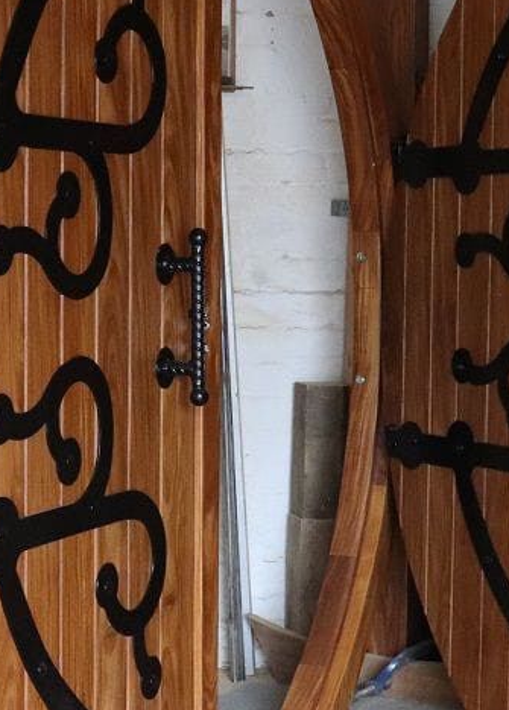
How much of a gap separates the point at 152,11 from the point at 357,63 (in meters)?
0.86

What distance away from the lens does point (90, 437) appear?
251 cm

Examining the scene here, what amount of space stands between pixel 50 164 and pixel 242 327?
5.52ft

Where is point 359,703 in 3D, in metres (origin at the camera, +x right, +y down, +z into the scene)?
(0.23, 0.77, 3.69)

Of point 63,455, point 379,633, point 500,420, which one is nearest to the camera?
point 63,455

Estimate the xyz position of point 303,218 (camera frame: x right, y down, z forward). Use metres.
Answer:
(0.12, -0.33, 4.00)

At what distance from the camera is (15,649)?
2320 millimetres

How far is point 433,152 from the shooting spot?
340 centimetres

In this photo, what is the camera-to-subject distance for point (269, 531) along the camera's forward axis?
13.3ft

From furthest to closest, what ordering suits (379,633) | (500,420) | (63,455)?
(379,633), (500,420), (63,455)

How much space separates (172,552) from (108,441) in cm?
31

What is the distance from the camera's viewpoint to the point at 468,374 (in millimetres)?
3308

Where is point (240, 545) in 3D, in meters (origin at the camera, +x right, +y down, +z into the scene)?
(-0.03, 0.46, 3.98)

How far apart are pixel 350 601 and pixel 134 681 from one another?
88cm

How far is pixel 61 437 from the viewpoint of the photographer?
2.43 m

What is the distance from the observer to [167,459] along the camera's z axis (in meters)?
2.73

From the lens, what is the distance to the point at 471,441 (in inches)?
131

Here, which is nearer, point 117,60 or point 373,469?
point 117,60

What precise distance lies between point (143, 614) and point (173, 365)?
0.41 meters

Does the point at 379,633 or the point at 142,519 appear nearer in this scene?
the point at 142,519

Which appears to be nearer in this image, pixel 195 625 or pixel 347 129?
pixel 195 625

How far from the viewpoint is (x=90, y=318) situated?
2.49 m

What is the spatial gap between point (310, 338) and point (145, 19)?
5.01 ft
